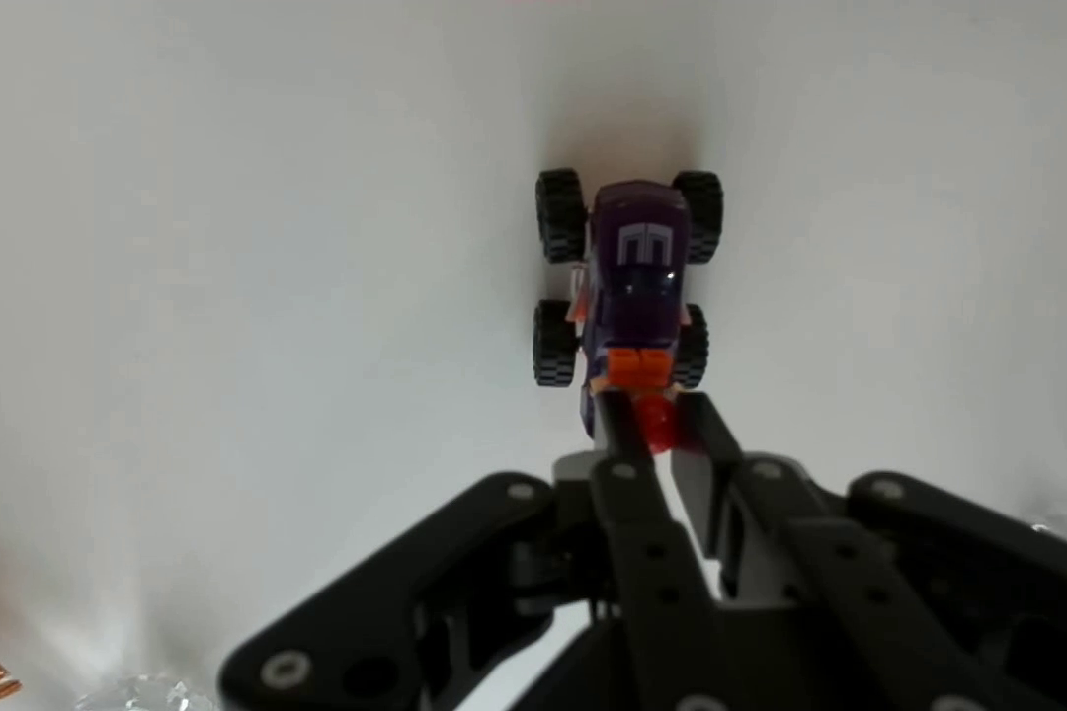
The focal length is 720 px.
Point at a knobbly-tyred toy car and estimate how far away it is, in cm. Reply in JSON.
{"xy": [623, 319], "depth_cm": 19.0}
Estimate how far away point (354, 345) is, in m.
0.238
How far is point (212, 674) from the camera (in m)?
0.274
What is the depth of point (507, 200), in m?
0.227
